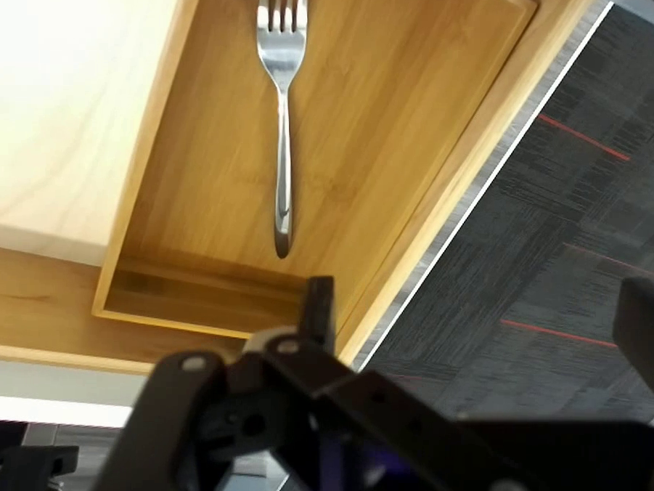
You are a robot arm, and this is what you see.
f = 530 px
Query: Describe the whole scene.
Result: A metal fork lies in a wooden compartment, seen from above. Dark gripper parts cover the bottom of the view, and a dark grey floor with thin red lines is visible on the right.
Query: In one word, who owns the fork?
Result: Unknown
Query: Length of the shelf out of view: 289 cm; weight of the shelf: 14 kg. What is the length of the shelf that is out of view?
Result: It is 289 cm.
Query: Verify: the point at <16, 39> has smaller depth from the camera than the point at <21, 253>. (Y/N)
Result: Y
Query: Which is nearer in depth, the point at <540, 174> or the silvery fork at <283, 139>?
Result: the silvery fork at <283, 139>
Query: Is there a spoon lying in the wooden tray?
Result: No, there is no spoon in the tray.
Query: Am I right that the point at <74, 224> is closer to the camera than the point at <171, 380>, or not? (Y/N)
Result: N
